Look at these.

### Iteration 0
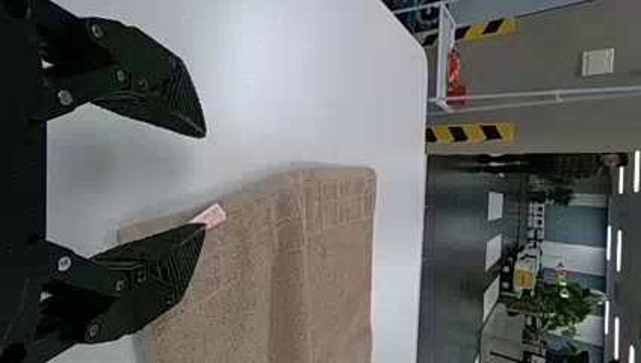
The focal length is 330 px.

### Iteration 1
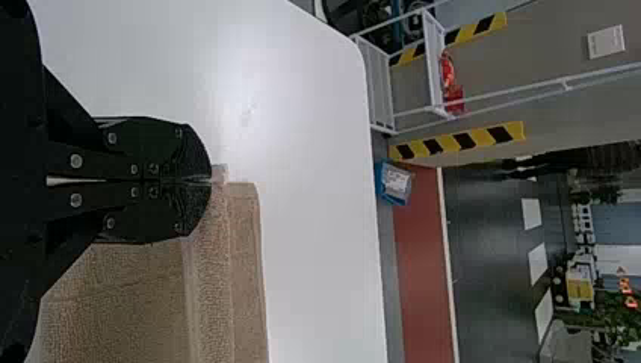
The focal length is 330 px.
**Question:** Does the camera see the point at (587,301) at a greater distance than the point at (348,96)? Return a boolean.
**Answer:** True

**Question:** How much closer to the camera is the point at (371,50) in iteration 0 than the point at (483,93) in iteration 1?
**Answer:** 136.2 cm.

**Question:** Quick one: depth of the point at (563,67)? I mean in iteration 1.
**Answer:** 157.8 cm.

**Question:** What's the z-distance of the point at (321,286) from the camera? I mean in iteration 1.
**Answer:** 40.2 cm.

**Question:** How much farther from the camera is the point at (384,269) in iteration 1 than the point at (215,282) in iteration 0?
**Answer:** 185.0 cm.

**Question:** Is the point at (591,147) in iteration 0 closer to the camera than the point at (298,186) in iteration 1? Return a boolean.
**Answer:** False

